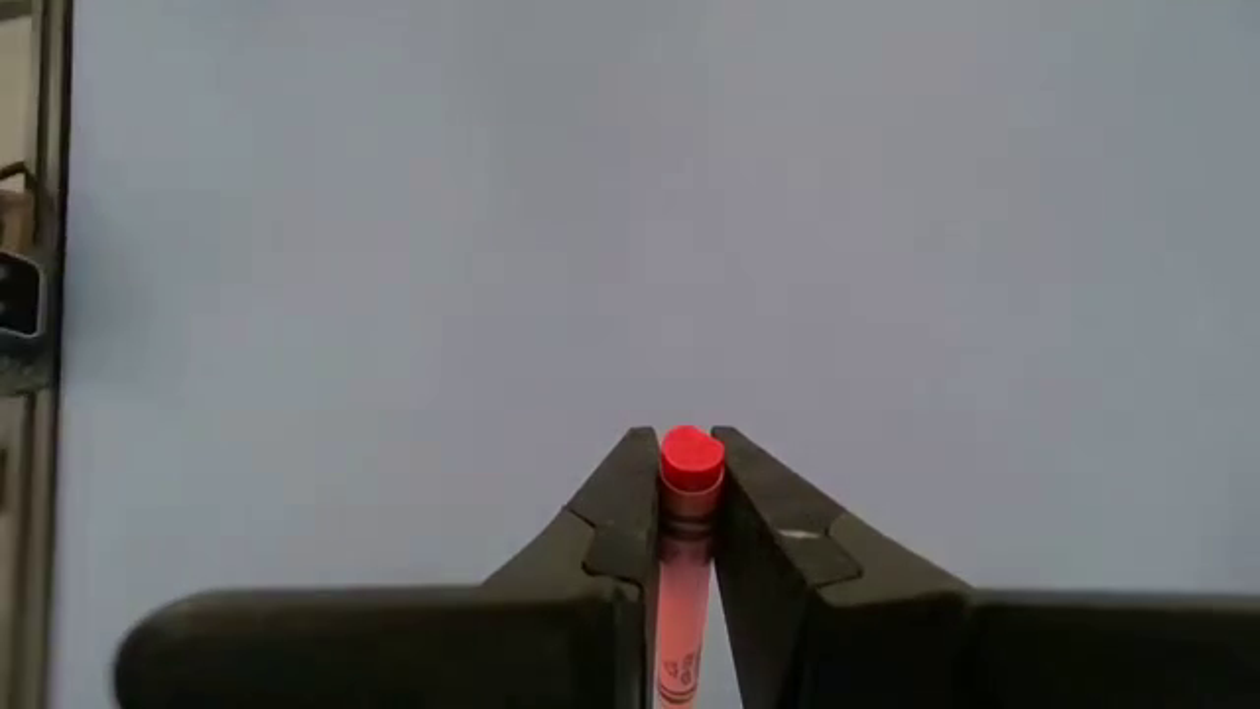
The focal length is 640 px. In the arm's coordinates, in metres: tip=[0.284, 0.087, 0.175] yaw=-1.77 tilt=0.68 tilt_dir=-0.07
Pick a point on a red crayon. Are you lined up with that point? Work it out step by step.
Red crayon: pixel (688, 467)
Where the gripper would land if lowered straight down: (695, 519)
Offset right in the picture ≈ 0.000 m
Offset up in the picture ≈ -0.004 m
Picture right, in the arm's axes = (cos(yaw), sin(yaw)) = (cos(-1.77), sin(-1.77)) = (-0.198, -0.980)
Picture up, in the arm's axes = (-sin(yaw), cos(yaw)) = (0.980, -0.198)
Move = offset right · picture right + offset up · picture up = 0.000 · (-0.198, -0.980) + (-0.004) · (0.980, -0.198) = (-0.004, 0.001) m
Target = tip + move = (0.284, 0.087) + (-0.004, 0.001) = (0.280, 0.088) m
Distance to move = √((-0.004)² + 0.001²) = 0.004 m
Lined up (within 0.02 m)? 0.004 < 0.02, so yes
